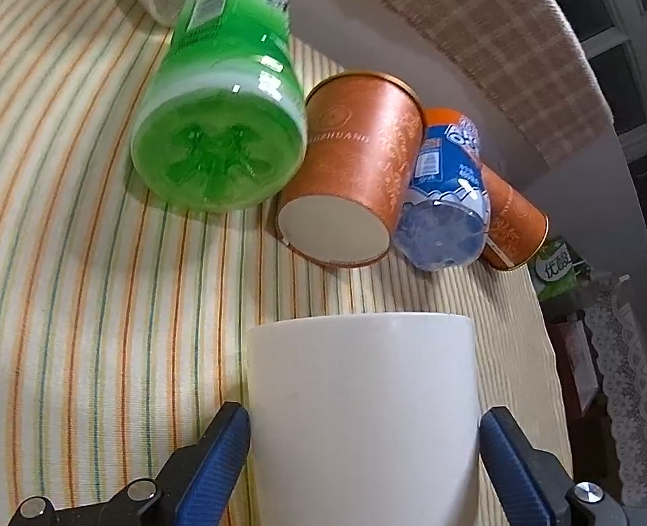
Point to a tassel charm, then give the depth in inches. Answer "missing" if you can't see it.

missing

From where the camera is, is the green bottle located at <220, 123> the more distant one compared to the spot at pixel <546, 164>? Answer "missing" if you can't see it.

No

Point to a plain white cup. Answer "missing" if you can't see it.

<364, 470>

